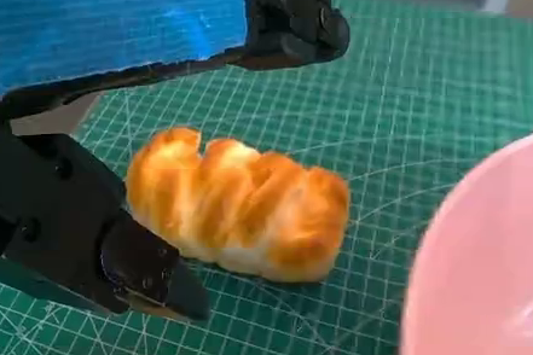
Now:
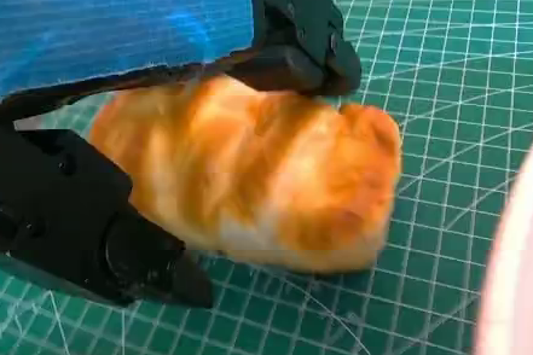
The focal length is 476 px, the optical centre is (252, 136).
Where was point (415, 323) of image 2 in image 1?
[351, 320]
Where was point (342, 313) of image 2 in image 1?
[304, 313]
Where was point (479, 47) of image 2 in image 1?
[400, 129]
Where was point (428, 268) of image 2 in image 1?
[361, 284]
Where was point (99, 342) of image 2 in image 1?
[125, 332]
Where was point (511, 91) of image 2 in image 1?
[420, 164]
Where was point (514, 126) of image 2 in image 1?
[421, 189]
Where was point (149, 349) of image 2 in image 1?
[164, 338]
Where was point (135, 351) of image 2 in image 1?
[155, 339]
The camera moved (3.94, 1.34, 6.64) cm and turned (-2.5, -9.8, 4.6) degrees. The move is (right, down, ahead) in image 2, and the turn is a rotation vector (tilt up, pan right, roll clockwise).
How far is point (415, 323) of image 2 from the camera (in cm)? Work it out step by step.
Same point in image 1: (351, 320)
Lens distortion: small
Corrected for the turn = (351, 320) rotated by (2.5, 9.8, -4.6) degrees = (452, 294)
Shift in x = 452 - 415 = 37 px
Pixels from centre = 452 - 252 = 200 px
Depth = (focal length * move right - pixels from centre * move ahead) / shift = (476 * 3.94 - 200 * 6.64) / 37 = (1875.44 - 1328) / 37 = 547.44 / 37 = 14.8 cm
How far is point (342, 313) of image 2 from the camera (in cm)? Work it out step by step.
Same point in image 1: (304, 313)
Lens distortion: small
Corrected for the turn = (304, 313) rotated by (2.5, 9.8, -4.6) degrees = (401, 288)
Shift in x = 401 - 342 = 59 px
Pixels from centre = 401 - 252 = 149 px
Depth = (focal length * move right - pixels from centre * move ahead) / shift = (476 * 3.94 - 149 * 6.64) / 59 = (1875.44 - 989.36) / 59 = 886.08 / 59 = 15.0 cm
